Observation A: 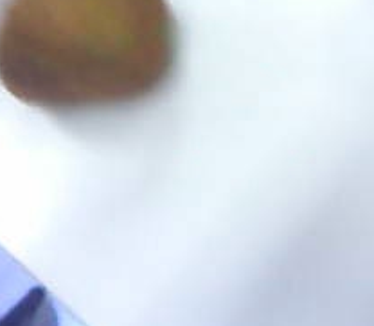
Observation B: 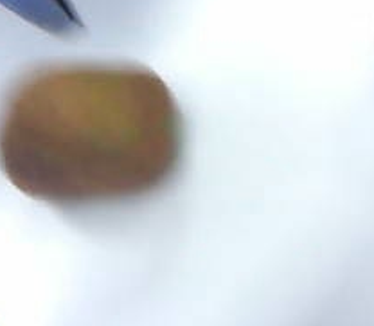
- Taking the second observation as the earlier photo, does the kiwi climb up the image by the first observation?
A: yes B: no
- A
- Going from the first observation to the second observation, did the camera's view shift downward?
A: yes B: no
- B
